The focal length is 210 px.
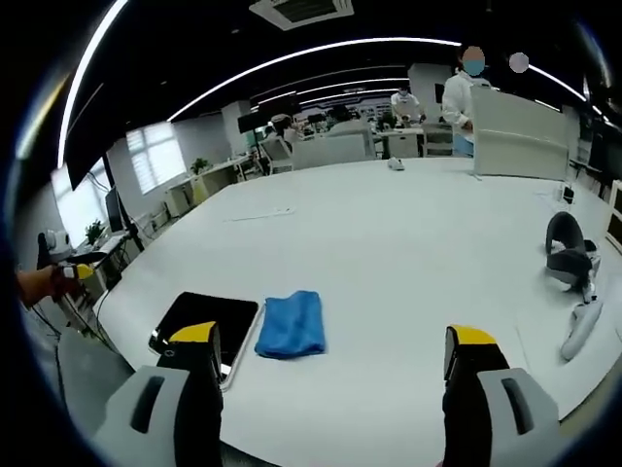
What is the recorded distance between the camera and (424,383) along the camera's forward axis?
0.16 m

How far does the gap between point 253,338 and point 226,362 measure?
0.06 m

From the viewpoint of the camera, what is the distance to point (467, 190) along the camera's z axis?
0.55 metres

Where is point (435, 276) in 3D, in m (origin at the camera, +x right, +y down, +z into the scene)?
(0.188, 0.066, 0.299)

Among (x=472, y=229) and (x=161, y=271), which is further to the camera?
(x=161, y=271)

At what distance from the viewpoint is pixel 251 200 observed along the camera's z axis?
84.5 cm

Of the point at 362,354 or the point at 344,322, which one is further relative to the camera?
the point at 344,322

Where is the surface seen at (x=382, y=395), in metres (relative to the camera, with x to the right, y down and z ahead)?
(0.065, 0.174, 0.167)

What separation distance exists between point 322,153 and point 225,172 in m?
3.75

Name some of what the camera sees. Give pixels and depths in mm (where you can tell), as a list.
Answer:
- white box (515,122)
- folded blue cleaning cloth (293,323): 262 mm
- mirror (202,319)
- white controller (578,327)
- dark headset (567,250)
- broad white table (389,233): 431 mm

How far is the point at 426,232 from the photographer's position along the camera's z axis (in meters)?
0.41

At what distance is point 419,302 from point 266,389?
24.1 cm

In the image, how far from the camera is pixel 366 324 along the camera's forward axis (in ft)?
0.84

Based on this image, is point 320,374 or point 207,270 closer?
point 320,374

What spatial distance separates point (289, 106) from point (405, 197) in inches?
101.44

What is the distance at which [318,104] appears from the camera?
17.852ft

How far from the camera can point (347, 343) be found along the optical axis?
0.24 m

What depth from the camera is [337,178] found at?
2.871 ft
